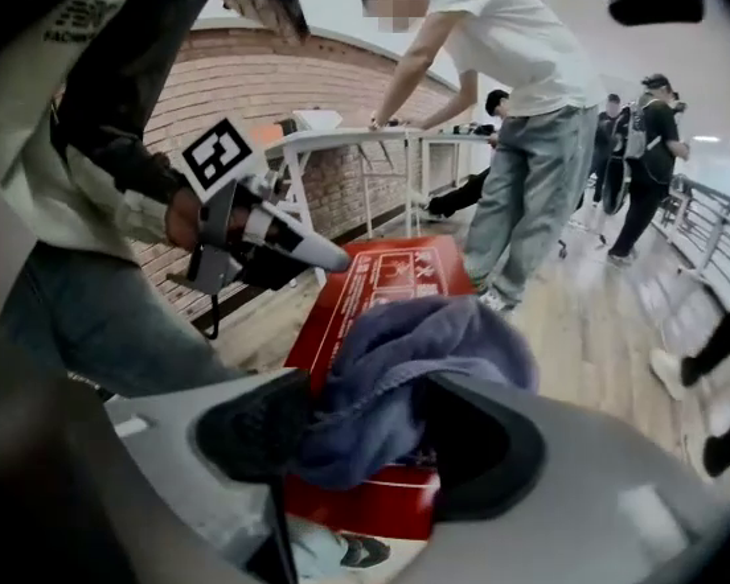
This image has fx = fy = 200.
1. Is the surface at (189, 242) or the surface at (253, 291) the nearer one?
The surface at (189, 242).
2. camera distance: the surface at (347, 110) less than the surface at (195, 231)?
No.
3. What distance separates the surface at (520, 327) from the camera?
30.2 inches.
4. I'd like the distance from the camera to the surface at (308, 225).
27.3 inches.
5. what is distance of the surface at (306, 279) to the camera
49.0 inches.
